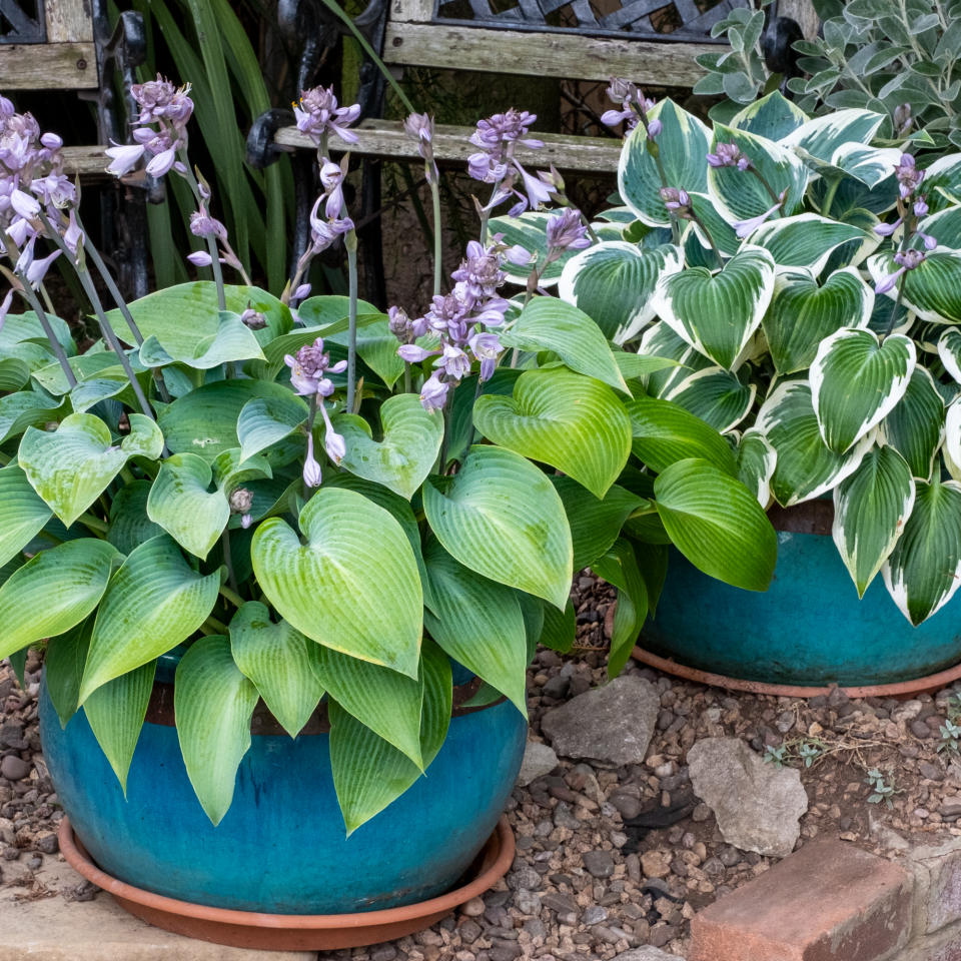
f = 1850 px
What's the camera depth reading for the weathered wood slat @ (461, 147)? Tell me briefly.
In this image, the depth of the weathered wood slat @ (461, 147) is roughly 2.68 m.
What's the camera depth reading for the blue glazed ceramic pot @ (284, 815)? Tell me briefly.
In this image, the depth of the blue glazed ceramic pot @ (284, 815) is roughly 1.65 m.
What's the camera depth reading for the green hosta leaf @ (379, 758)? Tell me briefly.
In this image, the depth of the green hosta leaf @ (379, 758) is roughly 1.60 m.
